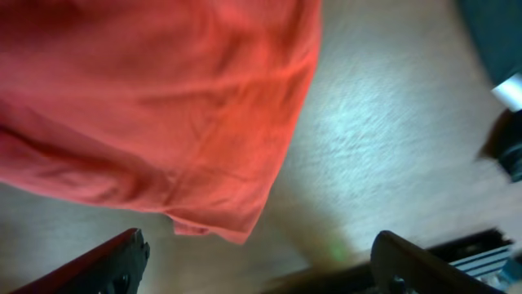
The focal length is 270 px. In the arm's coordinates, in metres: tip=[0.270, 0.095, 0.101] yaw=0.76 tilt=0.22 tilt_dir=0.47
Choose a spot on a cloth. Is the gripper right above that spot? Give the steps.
Cloth: pixel (155, 86)
Spot straight below the gripper: (228, 126)
Error right in the picture: about -0.043 m
Error up in the picture: about 0.031 m
Picture right, in the arm's axes = (cos(yaw), sin(yaw)) = (cos(0.76), sin(0.76)) = (0.725, 0.689)
Picture up, in the arm's axes = (-sin(yaw), cos(yaw)) = (-0.689, 0.725)
Move = error right * picture right + error up * picture up = -0.043 * (0.725, 0.689) + 0.031 * (-0.689, 0.725) = (-0.053, -0.007) m
New position = tip + move = (0.270, 0.095) + (-0.053, -0.007) = (0.217, 0.088) m
Length of the move = sqrt((-0.053)^2 + (-0.007)^2) = 0.053 m
Lined up (within 0.02 m)? 0.053 >= 0.02, so no
